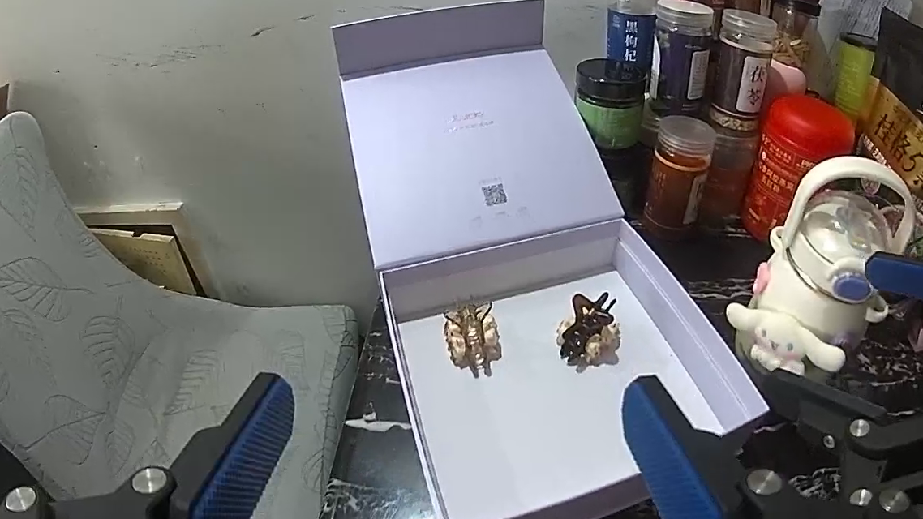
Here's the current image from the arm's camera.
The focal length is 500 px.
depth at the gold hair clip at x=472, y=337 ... 387 mm
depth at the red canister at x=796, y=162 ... 405 mm
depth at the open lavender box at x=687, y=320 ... 359 mm
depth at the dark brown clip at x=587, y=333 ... 375 mm
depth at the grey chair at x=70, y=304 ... 590 mm
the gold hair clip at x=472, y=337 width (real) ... 42 mm
